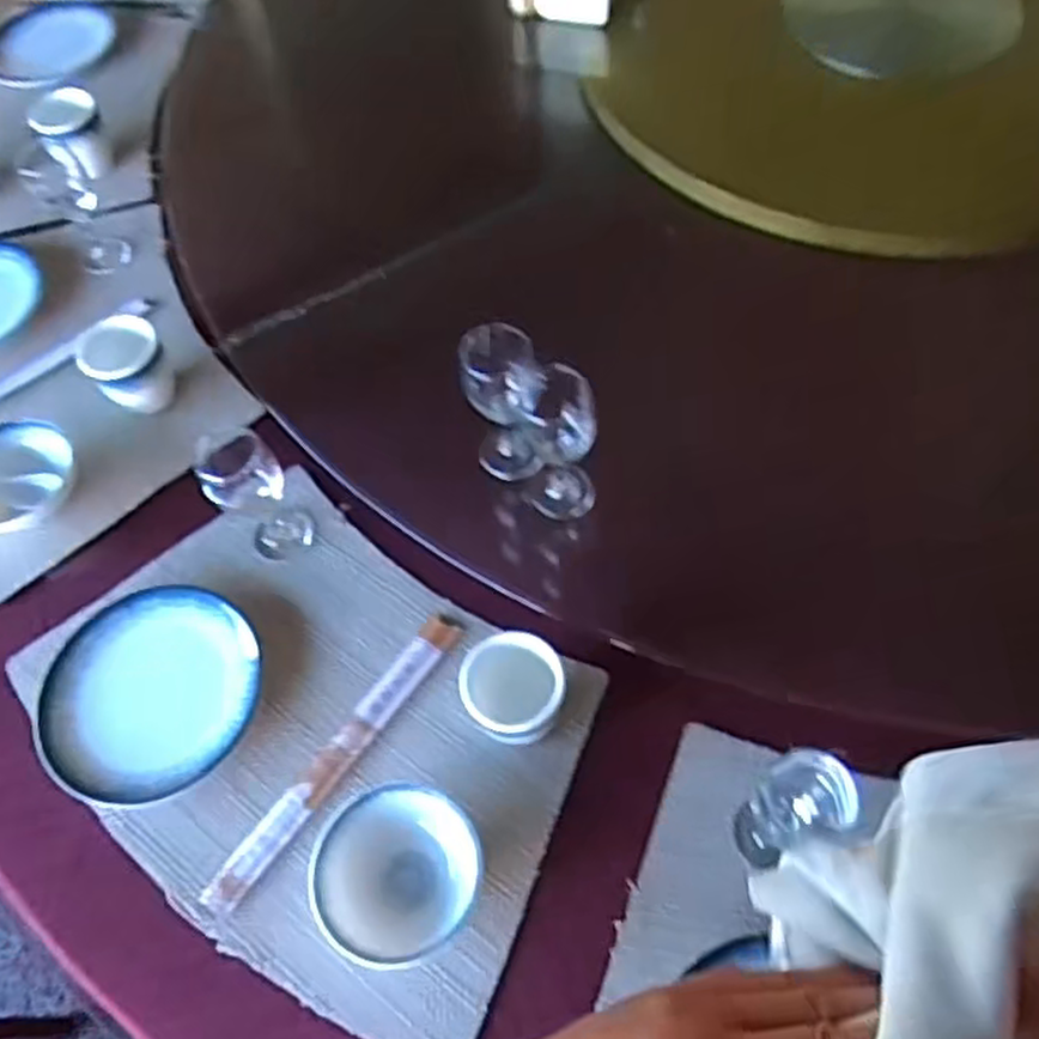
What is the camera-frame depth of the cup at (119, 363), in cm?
83.2
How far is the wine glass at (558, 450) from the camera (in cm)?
70.4
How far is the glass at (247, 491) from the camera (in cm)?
72.7
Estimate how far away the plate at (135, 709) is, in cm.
70.4
